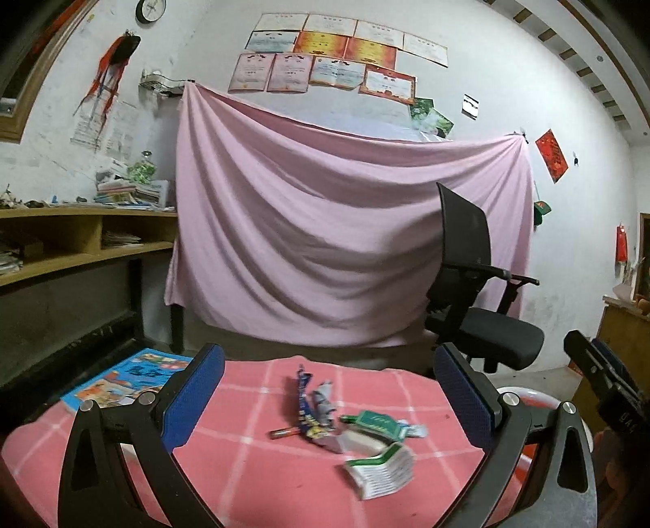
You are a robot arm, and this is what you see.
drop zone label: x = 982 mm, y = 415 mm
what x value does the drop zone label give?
The label gives x as 982 mm.
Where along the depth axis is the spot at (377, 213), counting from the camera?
103.8 cm
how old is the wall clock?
Can't tell the clock's age from a photo.
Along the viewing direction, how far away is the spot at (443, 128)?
101.0 cm
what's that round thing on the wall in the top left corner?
a clock
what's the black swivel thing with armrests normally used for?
sitting on
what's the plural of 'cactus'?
It's 'cacti', though 'cactuses' is fine too.
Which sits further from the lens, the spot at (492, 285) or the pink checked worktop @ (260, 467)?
the spot at (492, 285)
